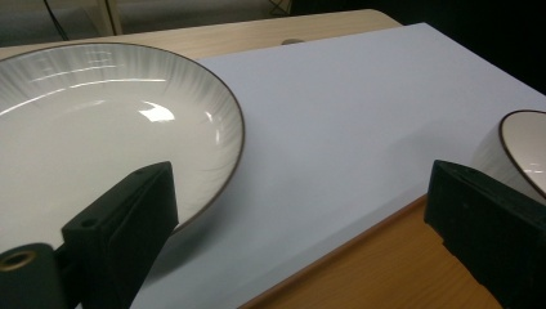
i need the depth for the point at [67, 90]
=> 21.0 centimeters
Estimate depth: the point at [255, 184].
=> 19.6 centimeters
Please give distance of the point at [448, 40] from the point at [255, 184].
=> 42.4 centimeters
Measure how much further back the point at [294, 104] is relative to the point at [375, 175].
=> 3.7 centimeters
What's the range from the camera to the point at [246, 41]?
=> 36.3 centimeters
